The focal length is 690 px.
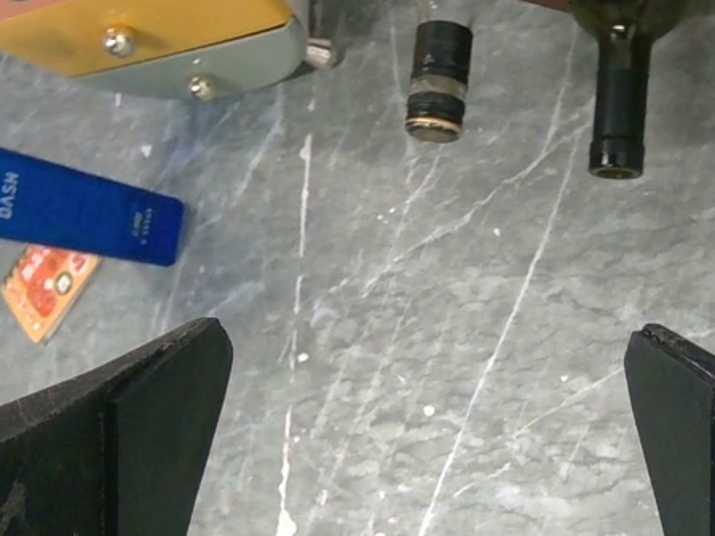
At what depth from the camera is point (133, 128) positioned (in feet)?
2.200

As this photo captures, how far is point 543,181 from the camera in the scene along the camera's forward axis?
45.3 cm

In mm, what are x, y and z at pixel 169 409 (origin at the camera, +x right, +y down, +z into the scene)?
(-32, 25, 126)

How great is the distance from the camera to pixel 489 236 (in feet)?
1.538

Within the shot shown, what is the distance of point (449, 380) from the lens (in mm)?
470

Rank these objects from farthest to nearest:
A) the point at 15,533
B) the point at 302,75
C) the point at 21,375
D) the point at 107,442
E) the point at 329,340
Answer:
the point at 21,375, the point at 302,75, the point at 329,340, the point at 107,442, the point at 15,533

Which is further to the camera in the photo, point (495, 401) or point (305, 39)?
point (305, 39)

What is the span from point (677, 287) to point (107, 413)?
37.3 cm

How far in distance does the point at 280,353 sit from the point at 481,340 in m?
0.166

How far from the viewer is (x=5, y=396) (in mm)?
708

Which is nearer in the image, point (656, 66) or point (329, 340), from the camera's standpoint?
point (656, 66)

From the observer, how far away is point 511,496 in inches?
17.19

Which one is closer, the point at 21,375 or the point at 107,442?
the point at 107,442

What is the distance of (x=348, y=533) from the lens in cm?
49.5

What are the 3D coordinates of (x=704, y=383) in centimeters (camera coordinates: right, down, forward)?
(5.2, 1.7, 9.8)

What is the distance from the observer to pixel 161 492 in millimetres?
124

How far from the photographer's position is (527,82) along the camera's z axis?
468 mm

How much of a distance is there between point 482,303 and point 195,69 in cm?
27.7

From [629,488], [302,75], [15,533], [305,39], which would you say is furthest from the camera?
[302,75]

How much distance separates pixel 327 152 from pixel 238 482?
26.4cm

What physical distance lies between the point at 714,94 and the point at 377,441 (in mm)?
322

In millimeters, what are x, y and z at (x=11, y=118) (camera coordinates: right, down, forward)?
(-356, -156, 770)
